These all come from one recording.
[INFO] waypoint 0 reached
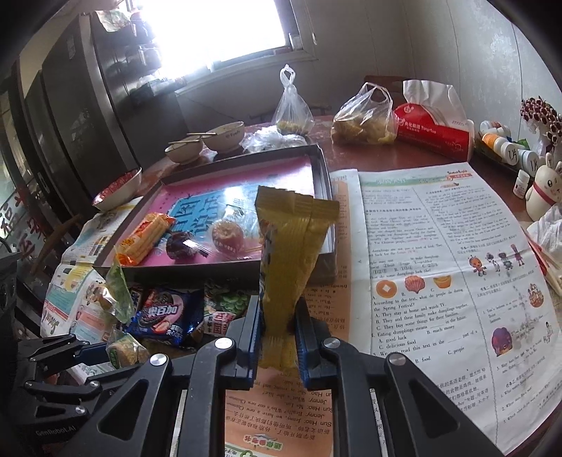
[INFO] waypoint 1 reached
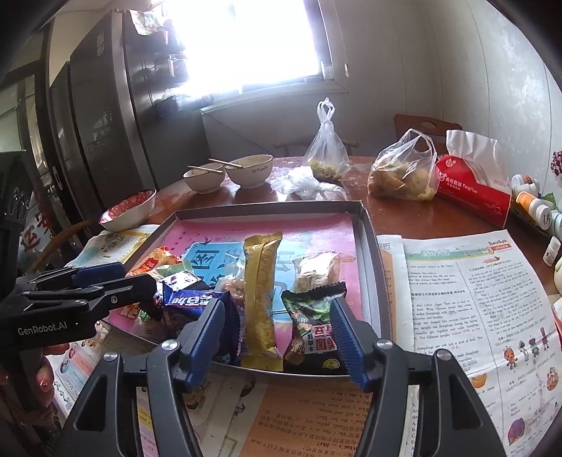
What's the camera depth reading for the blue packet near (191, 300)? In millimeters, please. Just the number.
142

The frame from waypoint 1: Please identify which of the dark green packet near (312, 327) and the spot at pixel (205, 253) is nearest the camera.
dark green packet near (312, 327)

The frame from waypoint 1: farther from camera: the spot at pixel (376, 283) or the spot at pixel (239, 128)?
spot at pixel (239, 128)

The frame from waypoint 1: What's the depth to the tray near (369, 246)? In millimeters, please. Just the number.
218

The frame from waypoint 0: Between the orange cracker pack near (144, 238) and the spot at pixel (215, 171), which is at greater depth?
spot at pixel (215, 171)

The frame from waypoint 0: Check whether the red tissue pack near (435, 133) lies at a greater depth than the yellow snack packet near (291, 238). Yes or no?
Yes

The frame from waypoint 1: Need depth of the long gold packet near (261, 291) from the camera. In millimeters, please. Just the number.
158

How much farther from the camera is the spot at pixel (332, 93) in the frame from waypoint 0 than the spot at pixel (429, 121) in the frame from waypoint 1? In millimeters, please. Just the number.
242

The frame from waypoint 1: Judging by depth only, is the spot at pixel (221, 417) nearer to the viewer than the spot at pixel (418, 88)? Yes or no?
Yes

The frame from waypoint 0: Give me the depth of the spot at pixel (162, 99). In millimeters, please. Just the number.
907

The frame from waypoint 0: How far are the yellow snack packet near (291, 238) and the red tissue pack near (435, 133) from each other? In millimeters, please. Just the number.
408

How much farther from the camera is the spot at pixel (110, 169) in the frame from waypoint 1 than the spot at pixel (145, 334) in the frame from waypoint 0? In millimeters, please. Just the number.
638

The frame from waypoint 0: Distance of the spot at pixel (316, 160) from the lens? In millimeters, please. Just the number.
296

